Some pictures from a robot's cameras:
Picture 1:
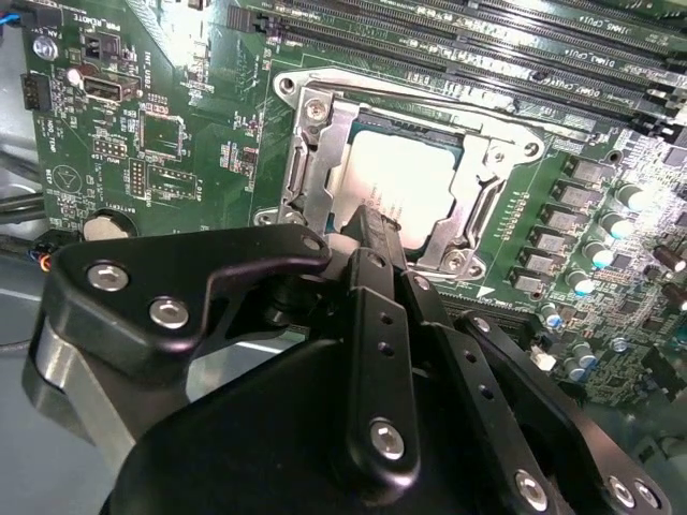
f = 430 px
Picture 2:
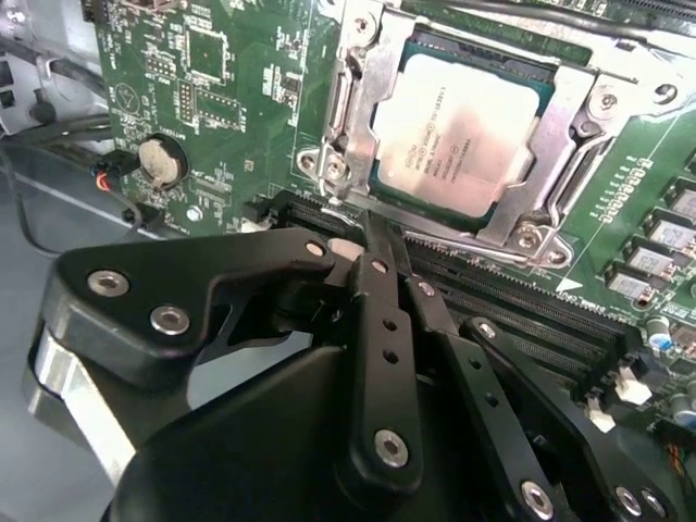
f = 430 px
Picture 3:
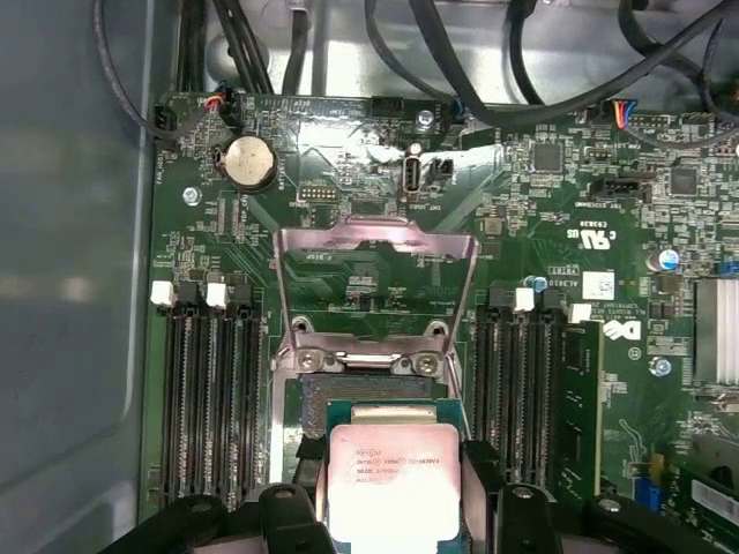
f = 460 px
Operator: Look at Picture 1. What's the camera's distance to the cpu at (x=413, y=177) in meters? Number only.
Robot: 0.162
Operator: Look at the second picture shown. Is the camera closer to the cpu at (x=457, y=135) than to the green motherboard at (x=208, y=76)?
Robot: yes
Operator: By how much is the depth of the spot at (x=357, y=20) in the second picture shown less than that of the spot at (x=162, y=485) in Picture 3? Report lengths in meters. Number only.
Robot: 0.058
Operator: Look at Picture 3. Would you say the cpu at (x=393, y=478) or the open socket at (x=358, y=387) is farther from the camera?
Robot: open socket
